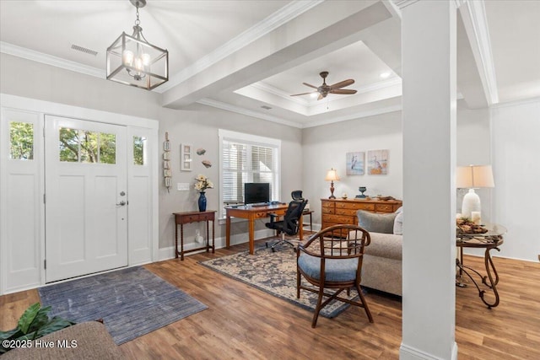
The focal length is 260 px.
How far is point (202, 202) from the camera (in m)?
4.59
